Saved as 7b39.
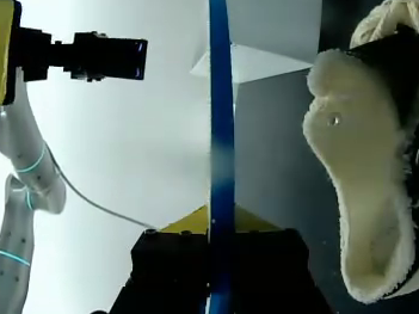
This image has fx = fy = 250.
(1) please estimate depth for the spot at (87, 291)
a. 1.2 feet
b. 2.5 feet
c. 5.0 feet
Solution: c. 5.0 feet
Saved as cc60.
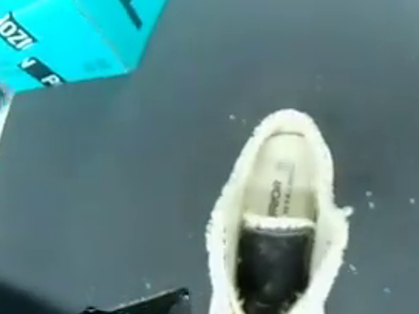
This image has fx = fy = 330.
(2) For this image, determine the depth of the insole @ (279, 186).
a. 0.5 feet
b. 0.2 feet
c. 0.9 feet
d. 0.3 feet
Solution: c. 0.9 feet
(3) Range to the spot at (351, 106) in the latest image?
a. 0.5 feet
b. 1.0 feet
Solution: b. 1.0 feet
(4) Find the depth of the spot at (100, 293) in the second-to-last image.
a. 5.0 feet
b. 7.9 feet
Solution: a. 5.0 feet
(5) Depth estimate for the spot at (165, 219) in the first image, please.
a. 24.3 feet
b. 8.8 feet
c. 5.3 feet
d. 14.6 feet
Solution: c. 5.3 feet
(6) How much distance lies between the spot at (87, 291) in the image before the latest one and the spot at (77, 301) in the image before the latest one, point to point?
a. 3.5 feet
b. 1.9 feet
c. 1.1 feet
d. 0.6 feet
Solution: d. 0.6 feet
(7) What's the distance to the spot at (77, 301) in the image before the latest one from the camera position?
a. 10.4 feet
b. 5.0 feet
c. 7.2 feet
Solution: b. 5.0 feet
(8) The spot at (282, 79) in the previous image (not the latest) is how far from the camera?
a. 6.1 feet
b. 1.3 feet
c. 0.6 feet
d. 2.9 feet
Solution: b. 1.3 feet
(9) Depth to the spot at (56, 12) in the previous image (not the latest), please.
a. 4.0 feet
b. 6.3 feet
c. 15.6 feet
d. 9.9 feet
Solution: a. 4.0 feet
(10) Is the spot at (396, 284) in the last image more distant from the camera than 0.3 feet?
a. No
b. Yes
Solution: b. Yes
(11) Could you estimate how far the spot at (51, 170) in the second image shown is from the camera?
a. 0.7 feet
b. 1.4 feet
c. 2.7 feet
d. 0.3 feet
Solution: b. 1.4 feet
